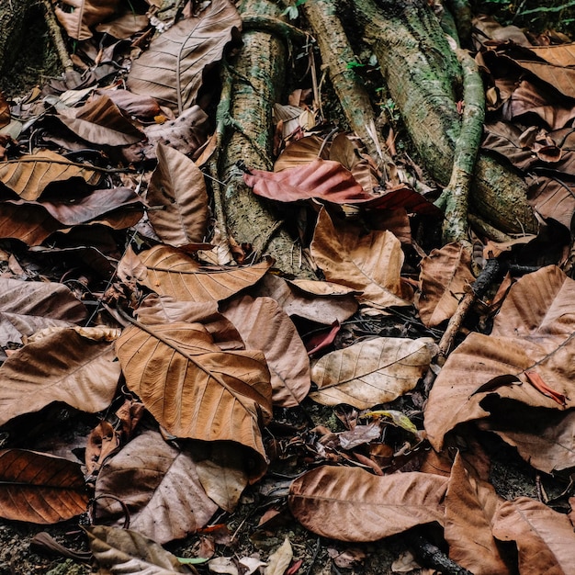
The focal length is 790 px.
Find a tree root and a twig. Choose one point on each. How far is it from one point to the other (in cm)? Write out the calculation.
Tree root: pixel (463, 153), depth: about 133.1 cm
Twig: pixel (467, 302), depth: about 116.8 cm
Difference across the image: about 24.9 cm
Depth difference = 133.1 - 116.8 = 16.3 cm
Straight-line distance = sqrt(difference across the image^2 + depth difference^2) = sqrt(24.9^2 + 16.3^2) = 29.8 cm
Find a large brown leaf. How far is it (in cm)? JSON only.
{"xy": [366, 502], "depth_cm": 97.9}
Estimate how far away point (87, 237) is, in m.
1.17
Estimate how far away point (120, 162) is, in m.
1.31
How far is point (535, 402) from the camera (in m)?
1.03
